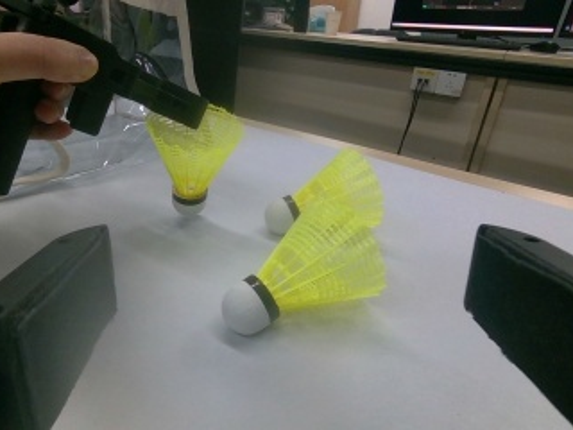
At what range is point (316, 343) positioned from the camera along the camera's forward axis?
20.1cm

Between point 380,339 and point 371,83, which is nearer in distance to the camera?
point 380,339

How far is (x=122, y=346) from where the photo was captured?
0.18 m

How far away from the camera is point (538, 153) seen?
4.355 feet

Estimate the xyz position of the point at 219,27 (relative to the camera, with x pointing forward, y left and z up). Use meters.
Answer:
(1.263, 0.223, 0.617)

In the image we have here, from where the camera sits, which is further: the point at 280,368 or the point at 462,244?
the point at 462,244

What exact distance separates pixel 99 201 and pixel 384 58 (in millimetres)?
1358

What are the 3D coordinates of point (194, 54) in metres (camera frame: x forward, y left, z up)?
(1.237, 0.300, 0.520)

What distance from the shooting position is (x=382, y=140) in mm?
1562

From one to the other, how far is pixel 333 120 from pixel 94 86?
1.49 m

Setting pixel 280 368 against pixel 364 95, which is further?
pixel 364 95

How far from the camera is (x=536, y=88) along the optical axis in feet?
4.15

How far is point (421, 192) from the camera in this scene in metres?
0.39

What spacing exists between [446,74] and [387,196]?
3.810ft

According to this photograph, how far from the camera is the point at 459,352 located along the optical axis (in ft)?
0.68

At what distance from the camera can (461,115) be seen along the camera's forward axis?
1.40 m

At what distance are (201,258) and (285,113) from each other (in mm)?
1556

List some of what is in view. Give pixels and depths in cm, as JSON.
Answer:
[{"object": "yellow shuttlecock", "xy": [192, 154], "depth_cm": 26.2}]
